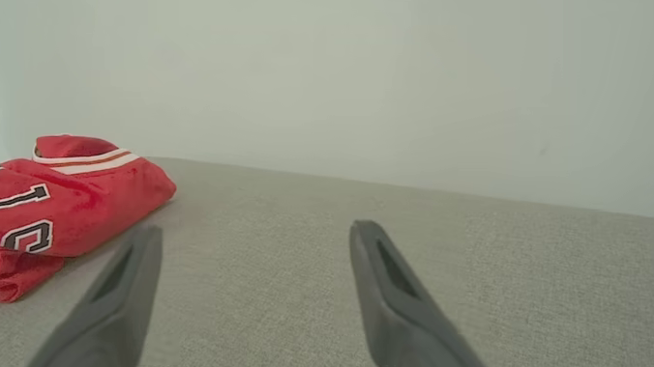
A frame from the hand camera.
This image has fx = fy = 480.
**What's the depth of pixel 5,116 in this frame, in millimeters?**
1056

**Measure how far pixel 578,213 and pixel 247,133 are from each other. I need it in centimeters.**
48.7

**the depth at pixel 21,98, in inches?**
39.3

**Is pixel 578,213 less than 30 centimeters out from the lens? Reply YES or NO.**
NO

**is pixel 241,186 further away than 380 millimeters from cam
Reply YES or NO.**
YES

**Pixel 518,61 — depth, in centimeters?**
54.5

